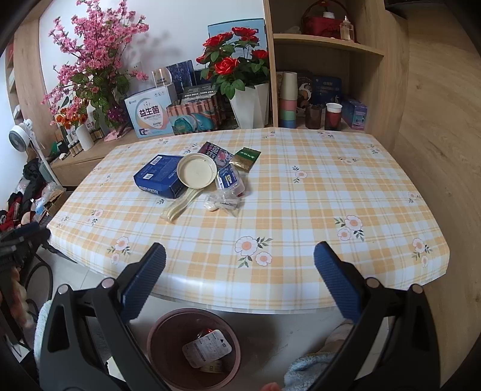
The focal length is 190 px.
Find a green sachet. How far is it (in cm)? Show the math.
Position in the image: (246, 156)
Edges: (236, 153), (255, 162)
Span in the image = √((255 - 236)² + (162 - 153)²) = 21 px
Physical span ≈ 5.7 cm
Distance = focal length × physical span / span in the image = 190 × 5.7 / 21 = 51.6 cm
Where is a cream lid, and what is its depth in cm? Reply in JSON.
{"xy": [197, 171], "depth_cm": 42.7}
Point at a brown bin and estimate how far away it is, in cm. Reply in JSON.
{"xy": [151, 336], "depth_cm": 35.5}
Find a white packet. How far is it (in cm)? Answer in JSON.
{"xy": [207, 346], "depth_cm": 47.0}
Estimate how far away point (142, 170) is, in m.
0.462
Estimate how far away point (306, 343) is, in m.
0.494
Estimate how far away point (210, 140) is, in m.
0.629
